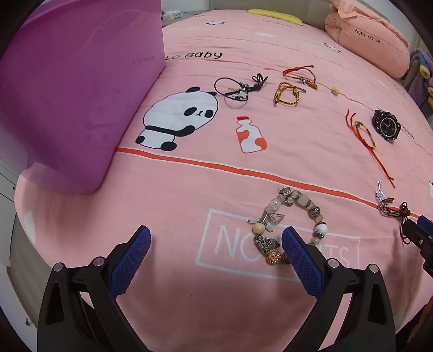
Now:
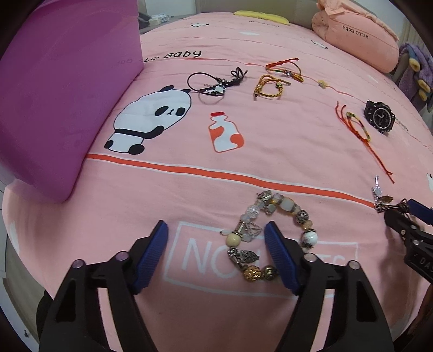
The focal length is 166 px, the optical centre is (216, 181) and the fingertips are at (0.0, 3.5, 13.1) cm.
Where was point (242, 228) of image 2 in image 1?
[266, 217]
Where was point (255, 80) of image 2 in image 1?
[274, 86]
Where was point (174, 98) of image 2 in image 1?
[201, 100]
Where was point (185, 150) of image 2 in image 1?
[215, 149]
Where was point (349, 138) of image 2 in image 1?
[356, 145]
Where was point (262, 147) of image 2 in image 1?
[282, 150]
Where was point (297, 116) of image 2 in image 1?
[311, 122]
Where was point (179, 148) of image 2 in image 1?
[210, 147]
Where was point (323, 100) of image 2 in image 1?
[335, 108]
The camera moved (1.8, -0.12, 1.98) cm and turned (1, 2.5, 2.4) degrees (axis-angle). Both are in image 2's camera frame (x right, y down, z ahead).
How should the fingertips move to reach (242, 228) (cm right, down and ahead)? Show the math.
Match in image 1: (266, 217)
Lens distortion: too large to triangulate
Estimated depth ≈ 10.9 cm
Right of the camera = (x - centre x) × depth / focal length = (242 - 216) × 10.9 / 166 = 1.7 cm
Down from the camera = (y - centre y) × depth / focal length = (228 - 181) × 10.9 / 166 = 3.1 cm
Offset = (right, down, depth) - fingertips = (1.7, 3.1, 10.9) - (0.0, 3.5, 13.1) = (1.7, -0.4, -2.2) cm
Between the fingers? yes
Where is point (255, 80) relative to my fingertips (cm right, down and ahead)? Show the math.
Match in image 1: (274, 86)
Lens distortion: too large to triangulate
Estimated depth ≈ 20.6 cm
Right of the camera ≈ 5.6 cm
Down from the camera ≈ -14.7 cm
Offset = (right, down, depth) - fingertips = (5.6, -14.7, 20.6) - (0.0, 3.5, 13.1) = (5.6, -18.2, 7.5) cm
Between the fingers? no
